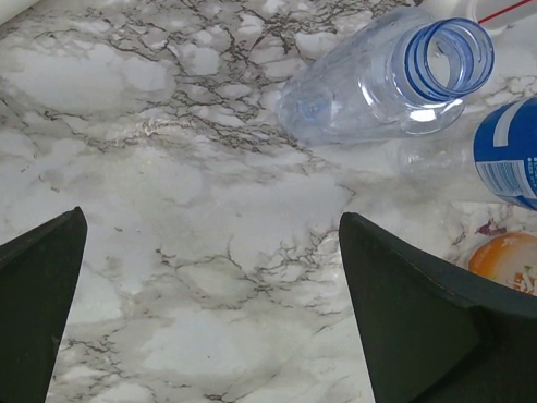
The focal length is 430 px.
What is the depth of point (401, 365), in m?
0.098
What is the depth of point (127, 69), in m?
0.314
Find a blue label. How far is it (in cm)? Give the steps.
Pixel: (524, 139)
Edges: (525, 99), (525, 206)
Span in pixels = 206 − 99 = 107 px
True span ≈ 5.6 cm
Distance from the camera = focal length × true span ÷ span in pixels = 430 × 5.6 ÷ 107 = 22.5 cm
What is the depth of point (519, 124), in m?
0.216
